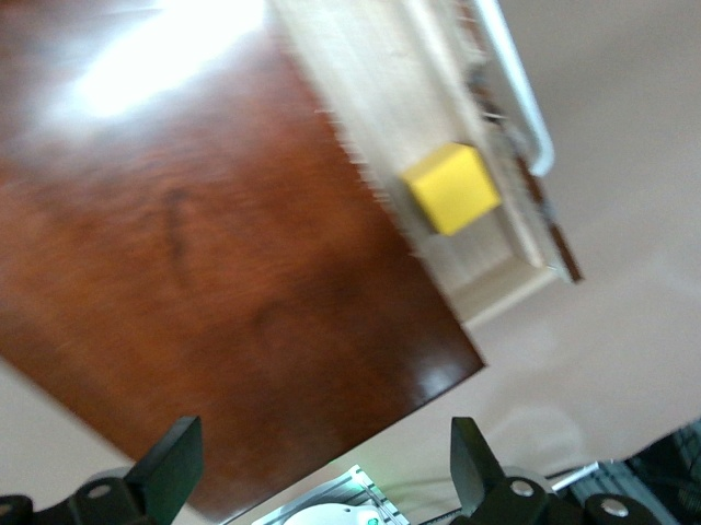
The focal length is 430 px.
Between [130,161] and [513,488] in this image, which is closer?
[513,488]

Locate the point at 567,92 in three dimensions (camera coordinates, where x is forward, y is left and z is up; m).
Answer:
(0.462, -0.235, 0.192)

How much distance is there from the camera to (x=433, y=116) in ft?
1.09

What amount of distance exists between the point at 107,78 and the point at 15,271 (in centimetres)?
12.5

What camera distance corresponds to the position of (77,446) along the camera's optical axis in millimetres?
541

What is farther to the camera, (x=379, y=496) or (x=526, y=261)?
(x=379, y=496)

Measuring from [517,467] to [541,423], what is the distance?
89 millimetres

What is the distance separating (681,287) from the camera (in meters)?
0.58

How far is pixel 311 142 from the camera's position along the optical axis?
24.2cm

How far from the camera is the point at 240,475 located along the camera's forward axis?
32.6 centimetres

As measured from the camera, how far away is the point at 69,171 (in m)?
0.23

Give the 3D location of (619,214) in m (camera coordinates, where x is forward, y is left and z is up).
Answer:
(0.527, -0.332, 0.066)

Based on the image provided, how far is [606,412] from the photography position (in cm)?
65.3

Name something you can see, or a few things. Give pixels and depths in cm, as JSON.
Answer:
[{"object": "block", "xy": [451, 188], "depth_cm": 30.9}, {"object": "pale tray", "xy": [374, 54], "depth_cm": 31.0}]

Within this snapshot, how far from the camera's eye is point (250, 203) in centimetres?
25.0

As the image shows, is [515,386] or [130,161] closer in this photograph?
[130,161]

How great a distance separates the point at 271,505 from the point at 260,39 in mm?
627

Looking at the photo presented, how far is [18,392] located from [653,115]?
2.672 feet
